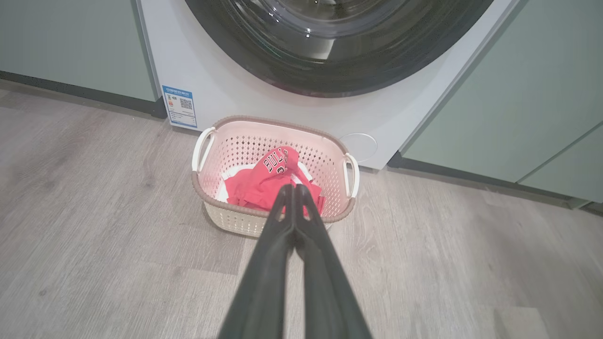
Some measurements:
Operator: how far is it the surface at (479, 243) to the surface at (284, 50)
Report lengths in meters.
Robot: 0.722 m
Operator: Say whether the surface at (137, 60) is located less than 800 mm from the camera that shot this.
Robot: yes
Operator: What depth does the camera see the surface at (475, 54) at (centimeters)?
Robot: 43.1 cm
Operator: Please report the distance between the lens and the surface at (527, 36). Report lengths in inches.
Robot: 15.5 in
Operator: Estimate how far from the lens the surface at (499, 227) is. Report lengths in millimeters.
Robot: 702 mm
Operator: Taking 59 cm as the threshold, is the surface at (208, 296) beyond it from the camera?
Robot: no
